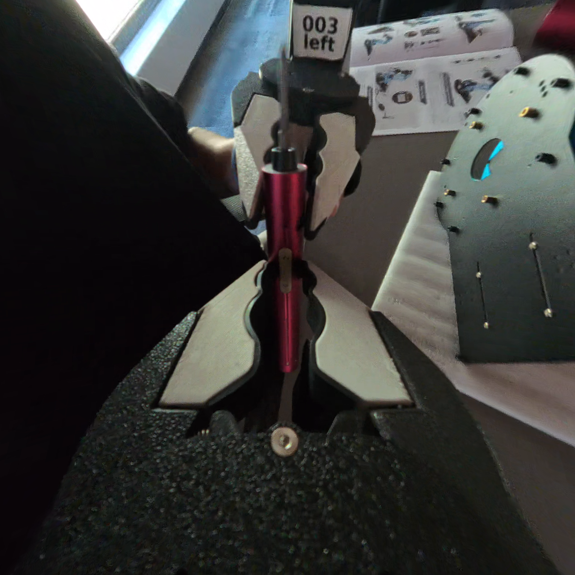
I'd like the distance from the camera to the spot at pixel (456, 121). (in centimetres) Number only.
39.1
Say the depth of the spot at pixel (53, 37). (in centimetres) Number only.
16.8
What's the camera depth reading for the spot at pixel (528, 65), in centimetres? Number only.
21.6
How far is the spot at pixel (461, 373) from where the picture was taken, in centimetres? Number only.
24.7
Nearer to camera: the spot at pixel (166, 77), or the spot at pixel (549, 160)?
spot at pixel (549, 160)
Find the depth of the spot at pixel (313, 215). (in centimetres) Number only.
11.9
